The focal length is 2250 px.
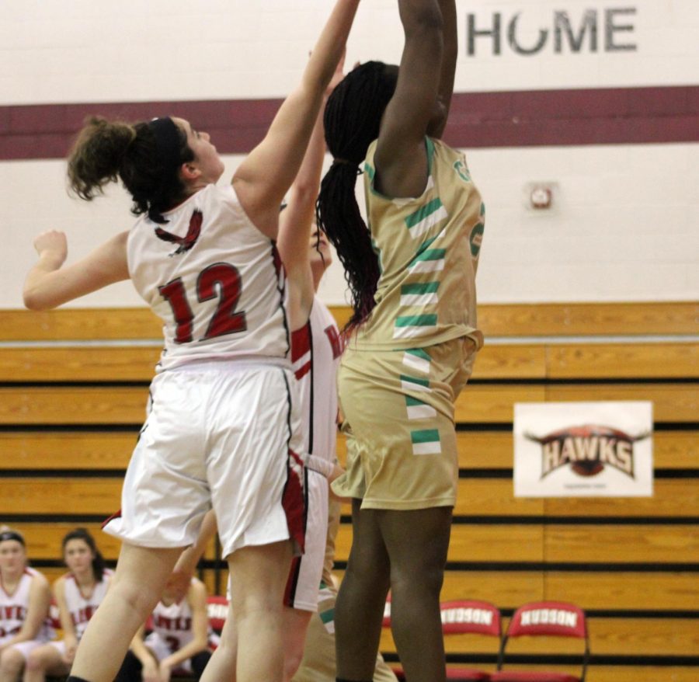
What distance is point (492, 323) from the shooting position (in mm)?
15844

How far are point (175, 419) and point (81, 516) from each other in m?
10.6

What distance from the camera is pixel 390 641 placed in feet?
51.4

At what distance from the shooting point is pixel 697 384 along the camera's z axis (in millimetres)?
15594

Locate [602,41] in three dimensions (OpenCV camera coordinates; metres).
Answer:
(1.77, -2.10, 15.80)

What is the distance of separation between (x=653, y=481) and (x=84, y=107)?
5.06 metres

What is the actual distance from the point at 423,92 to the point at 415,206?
359mm

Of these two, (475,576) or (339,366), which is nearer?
(339,366)

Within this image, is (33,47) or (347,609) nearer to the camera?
(347,609)

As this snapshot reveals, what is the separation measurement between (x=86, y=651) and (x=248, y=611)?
0.42m

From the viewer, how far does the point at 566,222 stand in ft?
51.7

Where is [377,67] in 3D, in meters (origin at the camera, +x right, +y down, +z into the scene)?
(0.08, -0.73, 6.03)

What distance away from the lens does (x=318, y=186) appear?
687cm

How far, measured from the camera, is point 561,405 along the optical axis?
15.8 meters

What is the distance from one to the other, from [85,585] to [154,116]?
3808 millimetres

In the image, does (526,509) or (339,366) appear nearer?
(339,366)

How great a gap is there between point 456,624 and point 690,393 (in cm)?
262

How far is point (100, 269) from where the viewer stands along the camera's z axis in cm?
640

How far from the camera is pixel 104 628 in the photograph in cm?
575

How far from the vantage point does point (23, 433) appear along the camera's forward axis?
16.8 metres

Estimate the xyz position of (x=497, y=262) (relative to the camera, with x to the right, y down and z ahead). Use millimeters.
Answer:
(1042, -555, 15867)
